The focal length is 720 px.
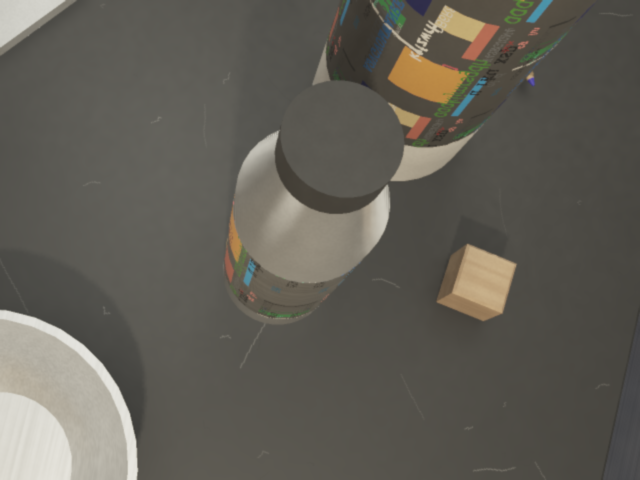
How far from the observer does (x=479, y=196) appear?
13.09 inches

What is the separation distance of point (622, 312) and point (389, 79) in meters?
0.17

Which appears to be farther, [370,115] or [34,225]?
[34,225]

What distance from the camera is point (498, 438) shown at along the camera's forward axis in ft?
1.00

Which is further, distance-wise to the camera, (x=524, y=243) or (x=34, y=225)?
(x=524, y=243)

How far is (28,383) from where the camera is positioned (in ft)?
0.89

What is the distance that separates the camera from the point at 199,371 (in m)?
0.29

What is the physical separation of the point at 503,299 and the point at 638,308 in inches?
3.11

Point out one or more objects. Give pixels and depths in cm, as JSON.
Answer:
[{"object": "bottle", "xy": [311, 201], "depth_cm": 17.4}]

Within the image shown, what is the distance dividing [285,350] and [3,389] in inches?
4.30

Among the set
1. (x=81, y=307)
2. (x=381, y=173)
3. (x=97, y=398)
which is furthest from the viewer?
(x=81, y=307)

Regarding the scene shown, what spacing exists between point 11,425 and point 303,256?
0.15 m

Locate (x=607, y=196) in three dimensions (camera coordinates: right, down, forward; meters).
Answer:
(0.137, -0.021, 0.344)

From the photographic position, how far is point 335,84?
174 millimetres

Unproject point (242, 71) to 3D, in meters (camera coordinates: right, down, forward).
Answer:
(-0.035, -0.077, 0.329)

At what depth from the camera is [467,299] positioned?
29.6 centimetres

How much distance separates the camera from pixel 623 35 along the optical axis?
1.215 ft

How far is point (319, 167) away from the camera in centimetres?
16.8
